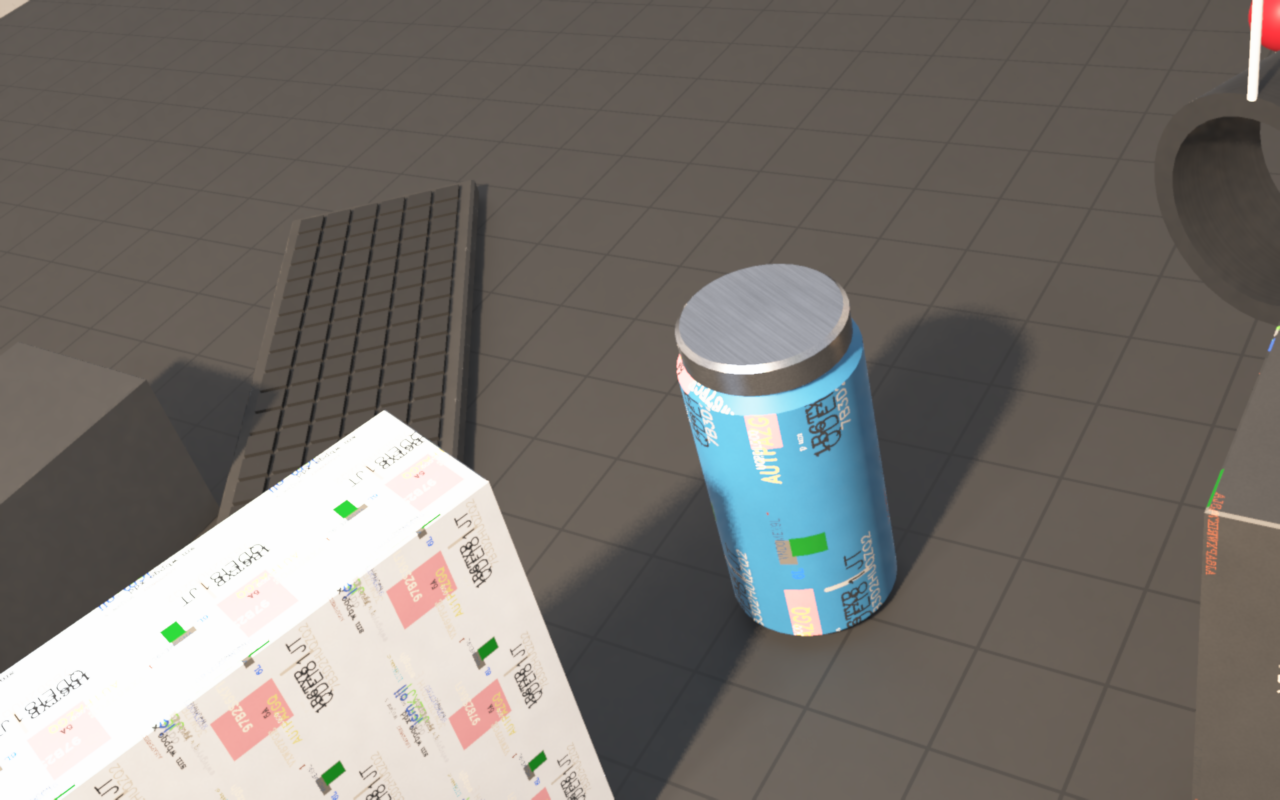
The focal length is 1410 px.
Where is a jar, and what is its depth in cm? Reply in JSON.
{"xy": [788, 446], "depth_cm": 53.2}
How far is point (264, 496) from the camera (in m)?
0.445
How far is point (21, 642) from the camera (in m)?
0.673
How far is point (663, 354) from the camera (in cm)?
78.3
